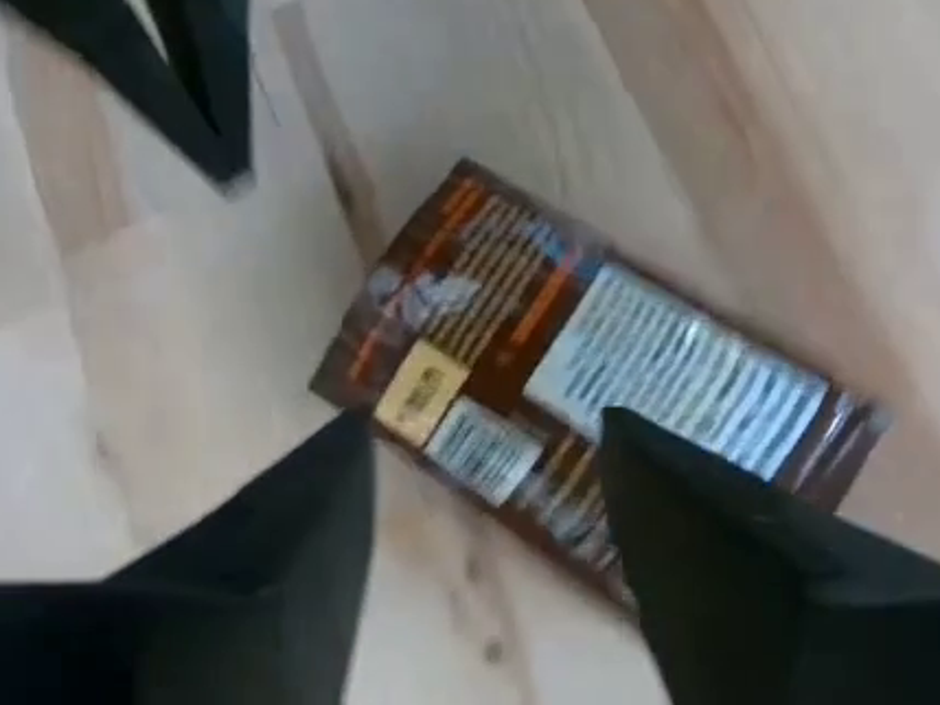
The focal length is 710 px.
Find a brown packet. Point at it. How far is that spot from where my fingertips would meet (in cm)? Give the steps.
Where the fingertips would meet: at (495, 434), depth ≈ 10.9 cm
Brown packet: at (511, 331), depth ≈ 19.2 cm
Ahead = object depth - fingertip depth = 19.2 - 10.9 = 8.3 cm
Right of the fingertips ≈ 1.2 cm
Down from the fingertips ≈ -1.4 cm
Total distance = √(ahead² + right² + down²) = √(8.3² + 1.2² + (-1.4)²) = 8.5 cm
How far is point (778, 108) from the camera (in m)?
0.189
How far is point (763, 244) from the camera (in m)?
0.184
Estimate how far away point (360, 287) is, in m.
0.201
